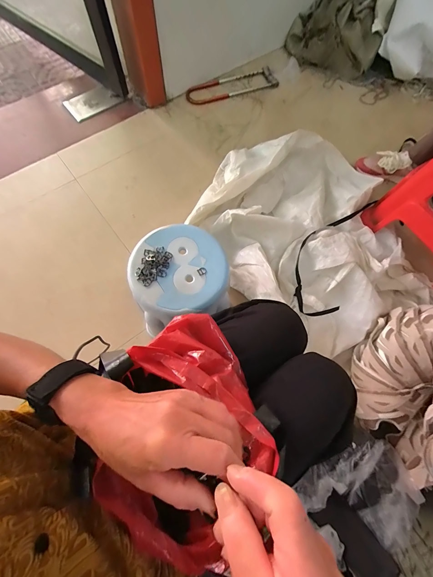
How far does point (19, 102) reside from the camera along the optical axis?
1009 mm

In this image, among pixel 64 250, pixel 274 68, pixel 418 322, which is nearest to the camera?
pixel 418 322

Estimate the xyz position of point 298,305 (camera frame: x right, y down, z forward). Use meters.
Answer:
(0.237, 0.048, 0.759)

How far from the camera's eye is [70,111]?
1025 mm

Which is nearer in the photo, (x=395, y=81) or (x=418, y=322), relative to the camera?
(x=418, y=322)

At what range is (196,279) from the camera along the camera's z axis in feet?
1.99

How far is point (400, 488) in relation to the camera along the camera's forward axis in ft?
1.71

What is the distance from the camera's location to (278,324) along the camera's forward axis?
0.41m

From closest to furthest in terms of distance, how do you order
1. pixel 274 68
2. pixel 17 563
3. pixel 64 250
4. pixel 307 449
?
1. pixel 17 563
2. pixel 307 449
3. pixel 64 250
4. pixel 274 68

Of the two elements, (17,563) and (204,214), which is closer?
(17,563)

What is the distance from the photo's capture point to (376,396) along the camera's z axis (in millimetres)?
607

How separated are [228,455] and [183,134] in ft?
3.48

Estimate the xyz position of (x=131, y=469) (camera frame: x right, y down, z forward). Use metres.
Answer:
(-0.057, 0.122, 0.178)

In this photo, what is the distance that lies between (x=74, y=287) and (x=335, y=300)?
2.649ft

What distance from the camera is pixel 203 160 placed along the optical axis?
0.97 meters

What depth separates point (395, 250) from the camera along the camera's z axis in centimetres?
82.9

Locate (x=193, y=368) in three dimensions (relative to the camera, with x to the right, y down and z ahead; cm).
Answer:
(-2.5, 8.9, 29.2)

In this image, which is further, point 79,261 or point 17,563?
point 79,261

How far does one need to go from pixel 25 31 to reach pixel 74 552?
2.02 meters

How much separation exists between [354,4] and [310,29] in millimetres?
162

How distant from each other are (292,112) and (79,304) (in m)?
1.08

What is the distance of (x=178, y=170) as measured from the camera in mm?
964

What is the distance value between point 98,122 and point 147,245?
2.507ft
